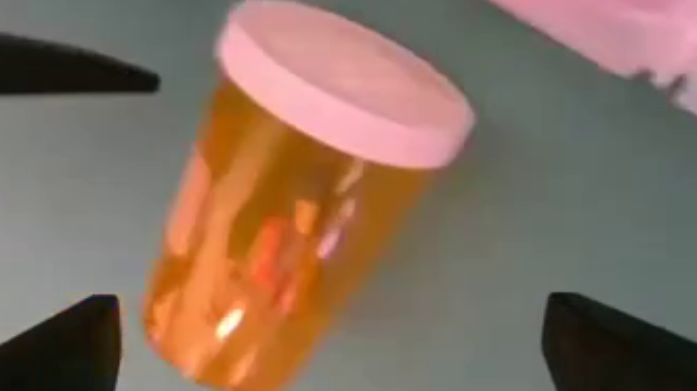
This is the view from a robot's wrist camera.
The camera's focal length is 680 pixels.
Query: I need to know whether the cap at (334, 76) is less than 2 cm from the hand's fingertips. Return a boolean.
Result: false
